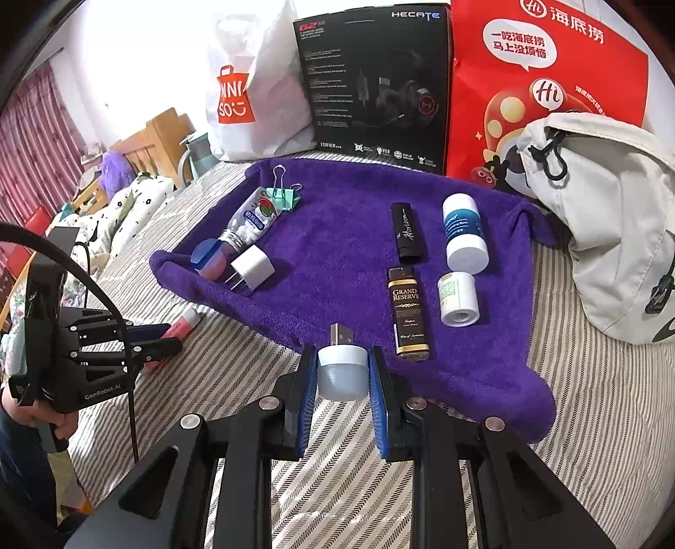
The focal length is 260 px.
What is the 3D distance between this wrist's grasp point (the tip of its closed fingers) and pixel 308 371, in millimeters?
34

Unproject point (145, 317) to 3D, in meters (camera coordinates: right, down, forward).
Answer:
(-0.233, 0.035, 0.241)

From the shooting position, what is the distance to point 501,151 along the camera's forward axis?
0.216 metres

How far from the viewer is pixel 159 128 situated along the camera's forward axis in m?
0.581

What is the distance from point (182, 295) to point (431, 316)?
0.237 meters

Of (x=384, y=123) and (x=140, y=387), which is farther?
(x=384, y=123)

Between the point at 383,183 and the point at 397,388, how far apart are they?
0.242 meters

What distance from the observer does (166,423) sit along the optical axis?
0.539 ft

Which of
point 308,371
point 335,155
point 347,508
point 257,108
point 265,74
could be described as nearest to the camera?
point 308,371

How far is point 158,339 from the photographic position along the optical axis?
0.188 meters

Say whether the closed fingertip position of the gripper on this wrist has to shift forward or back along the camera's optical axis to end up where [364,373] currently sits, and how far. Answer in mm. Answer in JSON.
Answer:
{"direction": "back", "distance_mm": 20}

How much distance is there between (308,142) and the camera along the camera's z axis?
0.384 meters

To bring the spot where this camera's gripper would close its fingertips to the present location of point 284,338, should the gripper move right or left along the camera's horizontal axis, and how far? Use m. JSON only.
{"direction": "left", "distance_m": 0.044}

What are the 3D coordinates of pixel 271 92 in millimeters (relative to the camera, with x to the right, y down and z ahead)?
(-104, -284, 289)

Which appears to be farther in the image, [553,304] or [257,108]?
[257,108]

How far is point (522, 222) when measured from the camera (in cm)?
19.7

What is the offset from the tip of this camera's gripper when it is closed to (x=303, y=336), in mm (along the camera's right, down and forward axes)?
(-27, -5, 34)

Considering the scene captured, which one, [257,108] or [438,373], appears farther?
[257,108]

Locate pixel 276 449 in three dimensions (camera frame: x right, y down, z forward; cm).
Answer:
(-2.0, 4.8, 6.5)

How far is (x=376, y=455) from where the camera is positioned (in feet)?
0.467

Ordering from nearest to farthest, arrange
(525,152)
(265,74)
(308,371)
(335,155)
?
1. (308,371)
2. (525,152)
3. (265,74)
4. (335,155)

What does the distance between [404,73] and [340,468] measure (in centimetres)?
38.7

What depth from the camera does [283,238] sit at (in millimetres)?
267

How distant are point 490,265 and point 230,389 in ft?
0.814

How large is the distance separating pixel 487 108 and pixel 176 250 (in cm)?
36.6

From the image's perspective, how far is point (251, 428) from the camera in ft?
0.214

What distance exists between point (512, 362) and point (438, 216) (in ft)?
0.566
